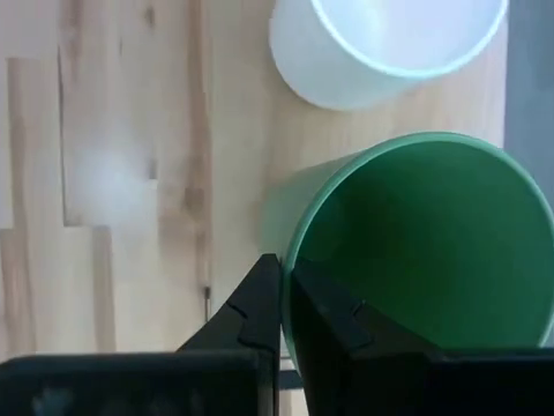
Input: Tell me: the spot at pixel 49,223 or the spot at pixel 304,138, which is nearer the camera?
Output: The spot at pixel 304,138
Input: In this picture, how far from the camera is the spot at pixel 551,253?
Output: Approximately 11.3 cm
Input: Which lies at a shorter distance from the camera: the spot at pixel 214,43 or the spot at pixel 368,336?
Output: The spot at pixel 368,336
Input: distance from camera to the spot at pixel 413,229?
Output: Approximately 15.3 cm
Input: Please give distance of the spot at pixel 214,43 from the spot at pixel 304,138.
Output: Approximately 7.8 cm
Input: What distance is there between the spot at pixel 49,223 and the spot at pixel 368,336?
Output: Approximately 36.0 cm
